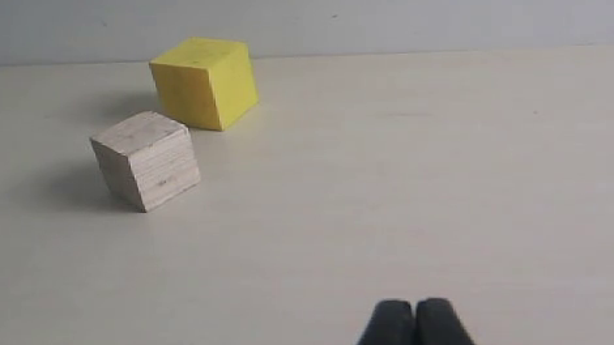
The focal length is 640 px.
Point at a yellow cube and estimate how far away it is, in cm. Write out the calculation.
Location: (205, 85)
Edges: (158, 94), (253, 73)
Size in the image = √((253 − 158)² + (94 − 73)²) = 97 px
Actual size ≈ 8.3 cm
Distance from the camera = focal length × actual size ÷ size in the image = 640 × 8.3 ÷ 97 = 54.8 cm
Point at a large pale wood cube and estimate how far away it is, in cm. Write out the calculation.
Location: (144, 154)
Edges: (105, 181), (190, 138)
Size in the image = √((190 − 105)² + (181 − 138)²) = 95 px
Actual size ≈ 7.2 cm
Distance from the camera = focal length × actual size ÷ size in the image = 640 × 7.2 ÷ 95 = 48.5 cm
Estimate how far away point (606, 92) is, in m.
0.588
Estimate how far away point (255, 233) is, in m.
0.444
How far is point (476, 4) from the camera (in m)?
0.658
